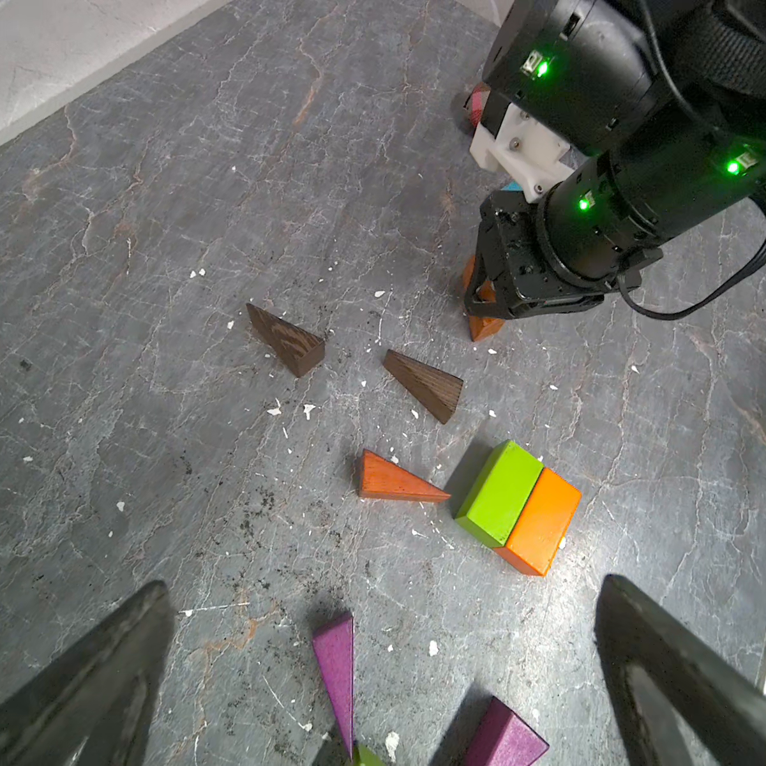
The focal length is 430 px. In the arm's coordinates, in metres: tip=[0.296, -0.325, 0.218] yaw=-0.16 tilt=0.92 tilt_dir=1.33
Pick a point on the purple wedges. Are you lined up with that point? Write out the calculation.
Purple wedges: pixel (337, 662)
Spot straight below the gripper: (351, 595)
Offset right in the picture ≈ -0.007 m
Offset up in the picture ≈ -0.031 m
Picture right, in the arm's axes = (cos(yaw), sin(yaw)) = (cos(-0.16), sin(-0.16)) = (0.987, -0.159)
Picture up, in the arm's axes = (-sin(yaw), cos(yaw)) = (0.159, 0.987)
Move = offset right * picture right + offset up * picture up = -0.007 * (0.987, -0.159) + (-0.031) * (0.159, 0.987) = (-0.012, -0.029) m
New position = tip + move = (0.296, -0.325) + (-0.012, -0.029) = (0.284, -0.354) m
Length of the move = sqrt((-0.012)^2 + (-0.029)^2) = 0.031 m
Lined up (within 0.02 m)? 0.031 >= 0.02, so no
